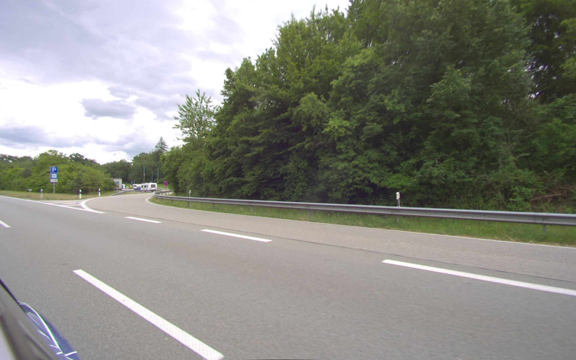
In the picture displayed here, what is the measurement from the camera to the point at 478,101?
35.1 ft

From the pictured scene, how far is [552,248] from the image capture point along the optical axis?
698 centimetres

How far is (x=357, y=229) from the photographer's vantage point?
10.2m

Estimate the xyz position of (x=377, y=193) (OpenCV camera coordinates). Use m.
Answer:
(4.50, 0.69, 14.28)

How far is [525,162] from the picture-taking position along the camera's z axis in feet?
42.3

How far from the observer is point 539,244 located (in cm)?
743

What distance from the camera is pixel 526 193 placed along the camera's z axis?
37.8 ft

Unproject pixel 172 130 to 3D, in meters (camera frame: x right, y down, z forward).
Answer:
(-12.88, -5.48, 34.60)

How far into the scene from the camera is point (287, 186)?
1820cm

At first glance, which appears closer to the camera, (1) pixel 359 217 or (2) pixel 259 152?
(1) pixel 359 217

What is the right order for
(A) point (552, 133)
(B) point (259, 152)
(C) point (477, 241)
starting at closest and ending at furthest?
(C) point (477, 241)
(A) point (552, 133)
(B) point (259, 152)

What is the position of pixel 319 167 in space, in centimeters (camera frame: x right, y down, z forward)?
(186, -57, 1575)

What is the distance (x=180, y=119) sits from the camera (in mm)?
32848

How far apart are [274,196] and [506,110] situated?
12.9m

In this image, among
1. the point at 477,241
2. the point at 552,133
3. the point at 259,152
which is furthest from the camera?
the point at 259,152

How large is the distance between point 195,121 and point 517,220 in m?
32.3

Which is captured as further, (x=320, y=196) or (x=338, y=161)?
(x=320, y=196)

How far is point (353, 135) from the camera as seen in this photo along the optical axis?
14389 millimetres

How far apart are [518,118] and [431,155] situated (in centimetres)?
436

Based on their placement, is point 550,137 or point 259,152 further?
point 259,152

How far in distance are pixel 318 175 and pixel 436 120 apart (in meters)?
6.54

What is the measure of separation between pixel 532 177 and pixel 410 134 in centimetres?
472

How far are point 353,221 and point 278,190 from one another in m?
8.44
